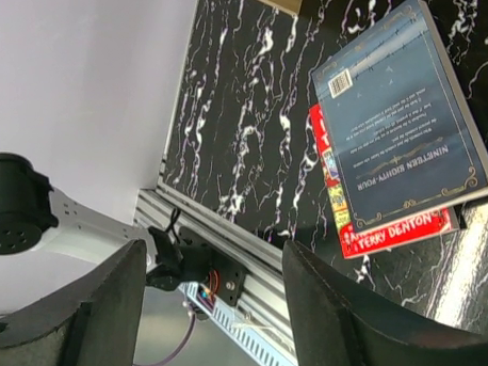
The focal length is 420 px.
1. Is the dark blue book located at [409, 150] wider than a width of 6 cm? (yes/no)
yes
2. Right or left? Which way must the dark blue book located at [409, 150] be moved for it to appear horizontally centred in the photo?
left
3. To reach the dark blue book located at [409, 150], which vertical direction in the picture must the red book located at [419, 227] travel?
up
